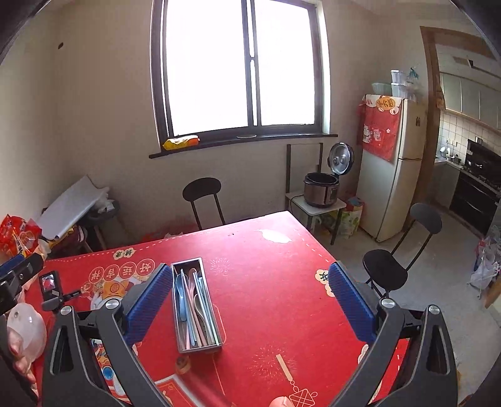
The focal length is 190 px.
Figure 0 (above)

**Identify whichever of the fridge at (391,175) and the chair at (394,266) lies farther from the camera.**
The fridge

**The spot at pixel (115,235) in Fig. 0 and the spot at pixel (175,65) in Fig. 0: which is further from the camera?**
The spot at pixel (115,235) in Fig. 0

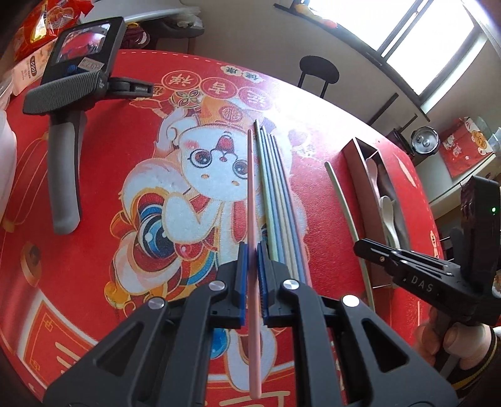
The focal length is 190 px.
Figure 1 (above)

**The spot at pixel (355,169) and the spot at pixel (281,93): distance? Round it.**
0.23 metres

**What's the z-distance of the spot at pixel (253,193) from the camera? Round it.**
0.16 metres

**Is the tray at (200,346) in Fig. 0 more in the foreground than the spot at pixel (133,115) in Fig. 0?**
Yes

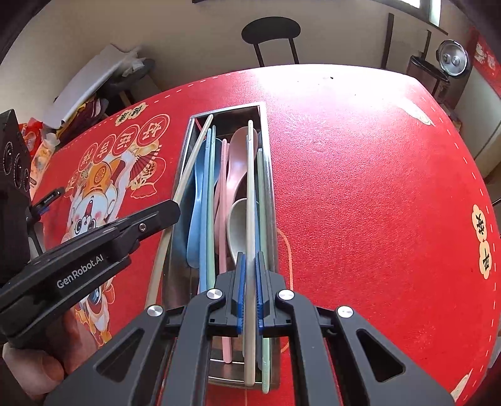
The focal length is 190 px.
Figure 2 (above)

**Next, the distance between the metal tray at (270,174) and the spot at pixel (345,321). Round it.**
0.13 metres

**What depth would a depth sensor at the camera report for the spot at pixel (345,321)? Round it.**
0.06 metres

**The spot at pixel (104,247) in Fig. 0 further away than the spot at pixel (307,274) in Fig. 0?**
Yes

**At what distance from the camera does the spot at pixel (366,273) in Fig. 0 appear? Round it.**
1.36 metres

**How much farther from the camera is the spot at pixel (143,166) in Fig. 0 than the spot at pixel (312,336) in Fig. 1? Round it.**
1.15 metres

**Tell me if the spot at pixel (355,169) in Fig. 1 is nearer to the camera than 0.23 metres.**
No

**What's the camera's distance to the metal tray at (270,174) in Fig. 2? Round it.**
0.17 metres

